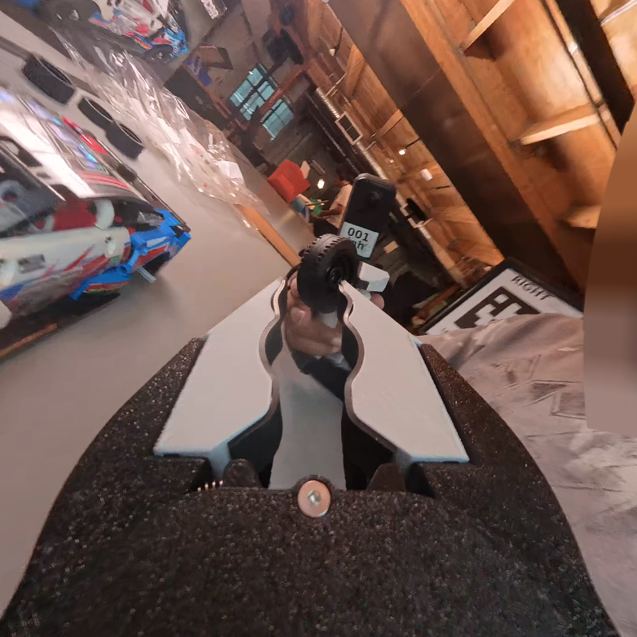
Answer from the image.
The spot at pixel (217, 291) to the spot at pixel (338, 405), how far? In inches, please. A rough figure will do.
8 inches
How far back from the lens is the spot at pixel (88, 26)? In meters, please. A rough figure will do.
0.43 meters
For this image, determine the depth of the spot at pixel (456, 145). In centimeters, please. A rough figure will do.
387 centimeters
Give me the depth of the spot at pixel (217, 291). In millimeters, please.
330 millimeters
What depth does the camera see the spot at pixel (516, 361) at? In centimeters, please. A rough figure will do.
31 centimeters
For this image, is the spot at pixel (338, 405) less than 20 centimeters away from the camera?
no
